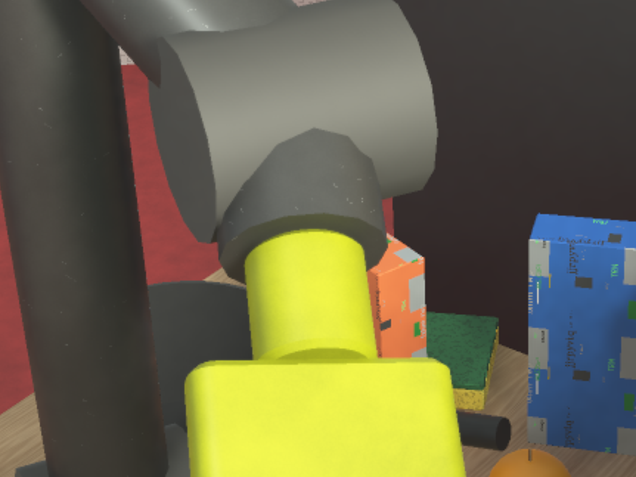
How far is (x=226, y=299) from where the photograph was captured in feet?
4.25

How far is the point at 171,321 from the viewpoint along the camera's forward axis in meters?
1.31

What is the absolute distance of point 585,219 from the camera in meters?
1.21

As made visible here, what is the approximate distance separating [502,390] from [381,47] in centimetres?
67.9

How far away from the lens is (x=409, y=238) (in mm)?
1758

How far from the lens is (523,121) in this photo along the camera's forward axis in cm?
159.0

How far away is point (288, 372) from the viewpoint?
0.67 metres

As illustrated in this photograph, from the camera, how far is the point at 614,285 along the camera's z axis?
1195 millimetres

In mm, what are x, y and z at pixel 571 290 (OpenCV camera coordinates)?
(182, 37, 1206)

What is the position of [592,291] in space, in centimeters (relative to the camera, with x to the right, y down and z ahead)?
(19.6, 3.8, 120.2)

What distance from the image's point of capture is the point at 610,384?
123.9 cm

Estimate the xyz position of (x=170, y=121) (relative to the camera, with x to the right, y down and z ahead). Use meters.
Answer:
(-0.066, -0.052, 0.737)

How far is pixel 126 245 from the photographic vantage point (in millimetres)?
881
